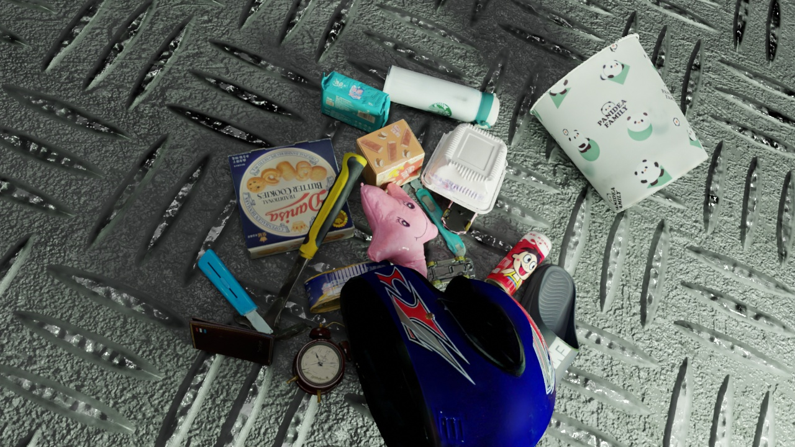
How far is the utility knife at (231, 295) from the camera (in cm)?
88.4
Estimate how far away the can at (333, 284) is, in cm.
92.3
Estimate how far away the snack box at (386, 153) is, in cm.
100.2
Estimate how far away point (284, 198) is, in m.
0.954
